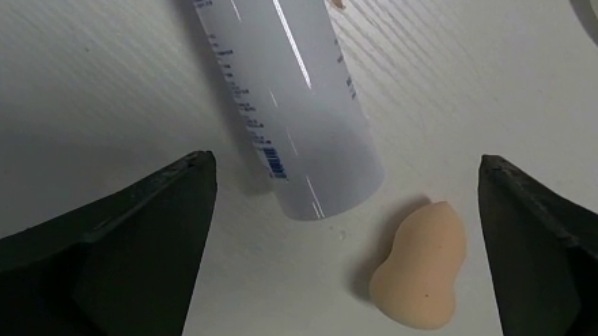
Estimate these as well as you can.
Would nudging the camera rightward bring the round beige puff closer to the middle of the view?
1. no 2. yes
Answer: 2. yes
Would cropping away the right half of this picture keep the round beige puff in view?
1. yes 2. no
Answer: 2. no
